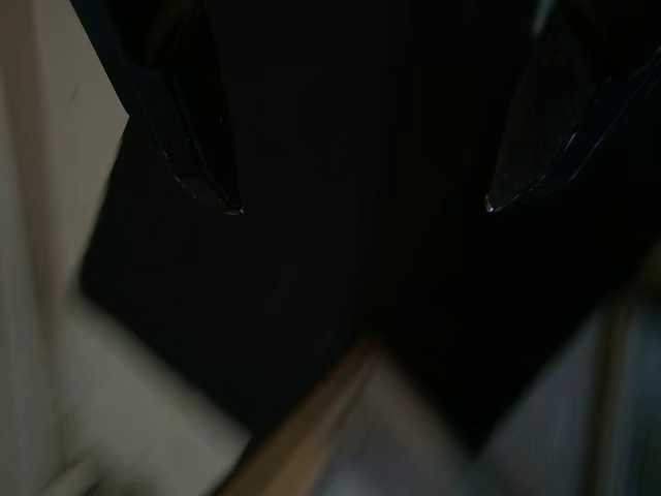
Input: Which is the closer of the two, the point at (570, 94) or the point at (499, 202)?
Options: the point at (570, 94) | the point at (499, 202)
Output: the point at (570, 94)
Input: How far off is the point at (535, 382) from whoever took this picture?
Options: 0.343 m | 0.571 m | 0.207 m
Output: 0.571 m
Input: the depth at the point at (196, 353)?
Options: 0.551 m | 0.385 m | 0.788 m | 1.128 m
Output: 0.788 m
